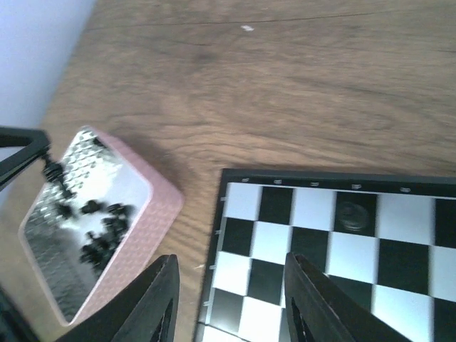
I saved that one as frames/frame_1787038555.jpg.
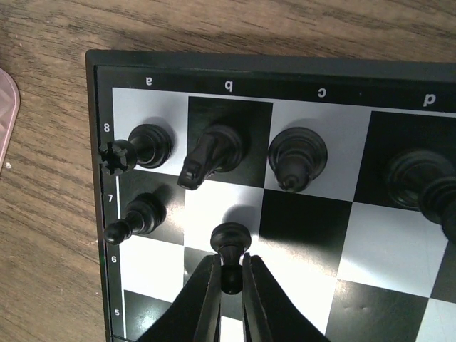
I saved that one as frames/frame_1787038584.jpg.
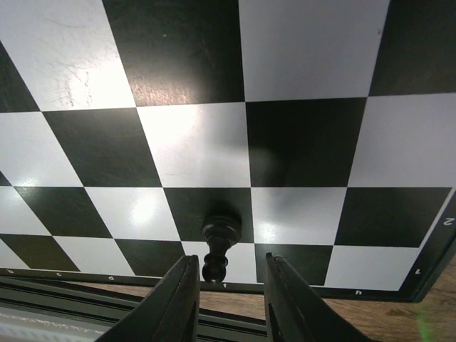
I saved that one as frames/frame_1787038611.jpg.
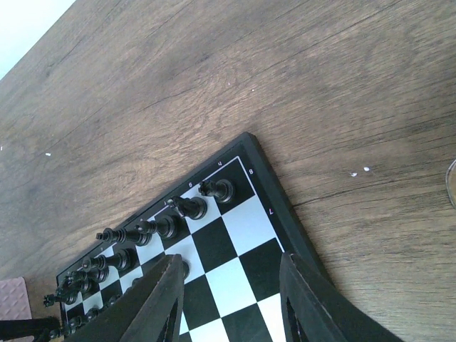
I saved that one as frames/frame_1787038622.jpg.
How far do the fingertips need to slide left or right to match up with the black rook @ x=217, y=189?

Left 0.9 centimeters

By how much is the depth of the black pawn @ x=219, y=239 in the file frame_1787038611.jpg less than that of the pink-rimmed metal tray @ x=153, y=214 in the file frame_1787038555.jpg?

17.8 centimeters

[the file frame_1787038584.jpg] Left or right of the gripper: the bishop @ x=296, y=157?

Right

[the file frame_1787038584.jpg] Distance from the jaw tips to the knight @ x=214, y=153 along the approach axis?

0.7 centimeters

